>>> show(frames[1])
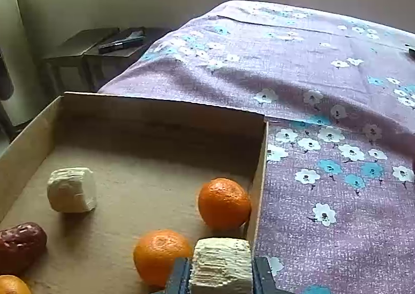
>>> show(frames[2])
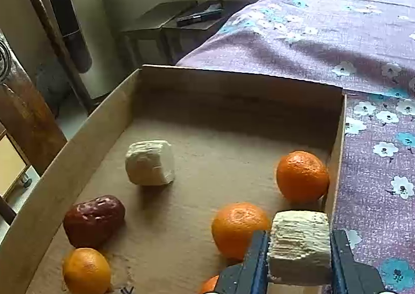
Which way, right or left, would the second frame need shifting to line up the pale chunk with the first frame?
Left.
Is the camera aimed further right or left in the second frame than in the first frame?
Left.
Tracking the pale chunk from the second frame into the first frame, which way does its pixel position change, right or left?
Left.
